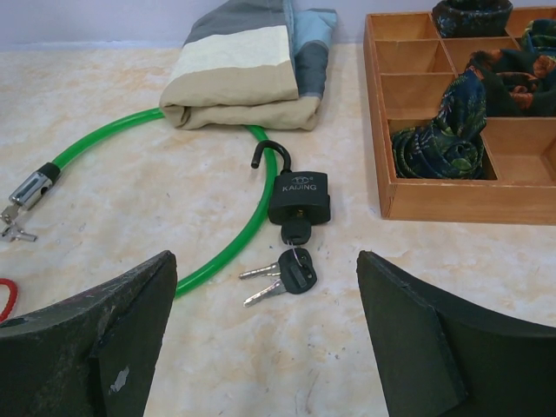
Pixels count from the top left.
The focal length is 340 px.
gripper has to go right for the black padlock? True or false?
True
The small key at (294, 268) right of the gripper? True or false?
True
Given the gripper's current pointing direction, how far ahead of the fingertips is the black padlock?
12.4 cm
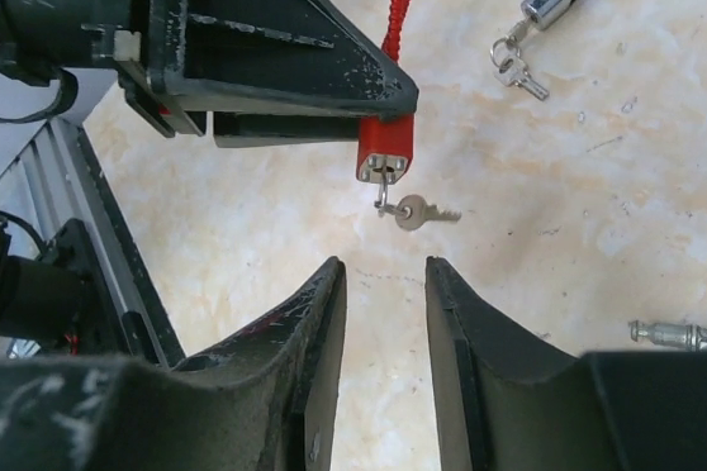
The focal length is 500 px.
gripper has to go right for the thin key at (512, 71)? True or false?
True
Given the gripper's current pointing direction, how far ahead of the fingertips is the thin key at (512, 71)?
17.9 cm
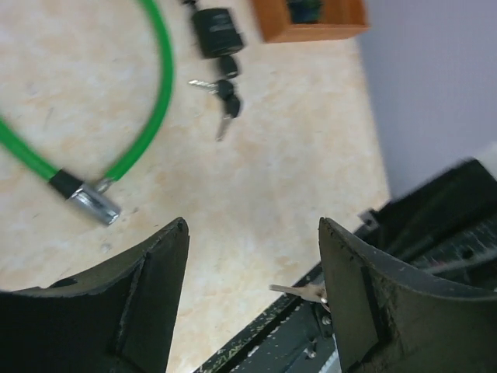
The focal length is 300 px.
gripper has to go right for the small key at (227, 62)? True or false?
False
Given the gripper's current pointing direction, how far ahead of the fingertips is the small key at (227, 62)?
26.1 cm
